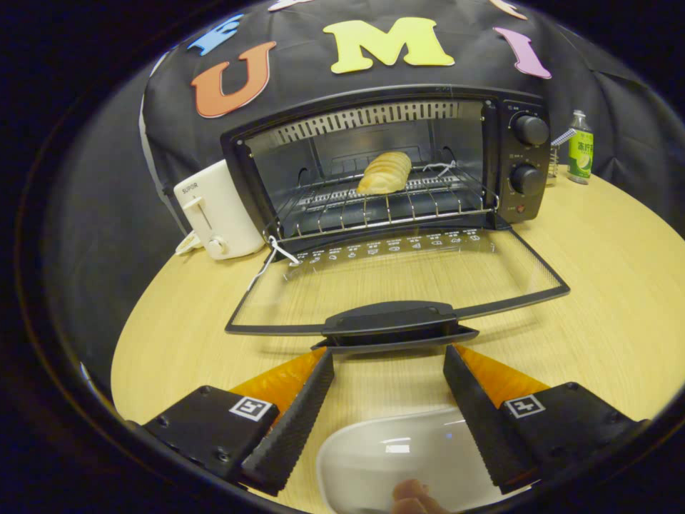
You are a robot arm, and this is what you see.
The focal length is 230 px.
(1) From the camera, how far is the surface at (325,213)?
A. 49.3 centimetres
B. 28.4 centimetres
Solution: B
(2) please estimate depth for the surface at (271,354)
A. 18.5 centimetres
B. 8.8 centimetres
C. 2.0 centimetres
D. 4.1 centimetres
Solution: A
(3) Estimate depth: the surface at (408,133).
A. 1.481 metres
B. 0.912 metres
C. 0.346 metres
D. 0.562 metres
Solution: C
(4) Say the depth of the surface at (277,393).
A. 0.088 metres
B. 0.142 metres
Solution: A
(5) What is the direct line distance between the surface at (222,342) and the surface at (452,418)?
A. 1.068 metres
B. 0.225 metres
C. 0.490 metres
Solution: B
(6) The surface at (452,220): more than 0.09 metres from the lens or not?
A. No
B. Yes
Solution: B
